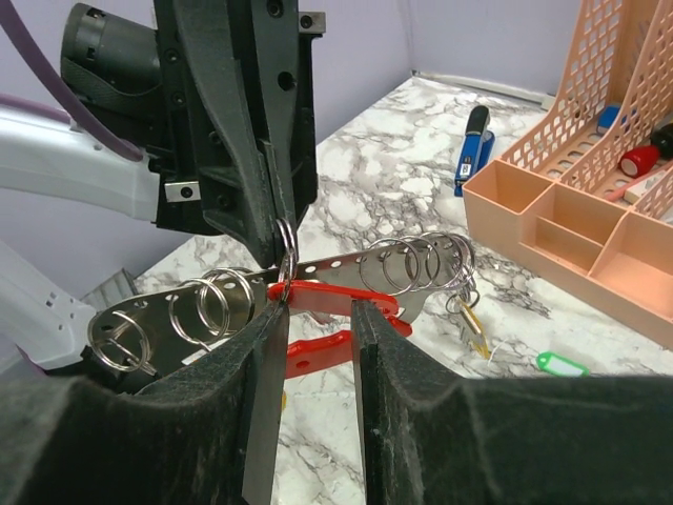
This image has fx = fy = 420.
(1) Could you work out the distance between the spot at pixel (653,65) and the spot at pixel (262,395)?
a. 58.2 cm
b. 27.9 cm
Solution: a.
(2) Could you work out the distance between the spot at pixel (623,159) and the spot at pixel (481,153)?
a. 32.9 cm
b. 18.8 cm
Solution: b.
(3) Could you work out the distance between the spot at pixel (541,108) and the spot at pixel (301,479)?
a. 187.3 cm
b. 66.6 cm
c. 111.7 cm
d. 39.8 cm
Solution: b.
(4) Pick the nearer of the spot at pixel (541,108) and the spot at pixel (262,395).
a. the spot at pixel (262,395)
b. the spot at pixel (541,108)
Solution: a.
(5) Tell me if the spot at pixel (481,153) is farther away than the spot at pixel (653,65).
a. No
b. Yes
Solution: b.
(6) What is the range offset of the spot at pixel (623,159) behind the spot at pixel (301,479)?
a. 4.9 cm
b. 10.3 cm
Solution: b.
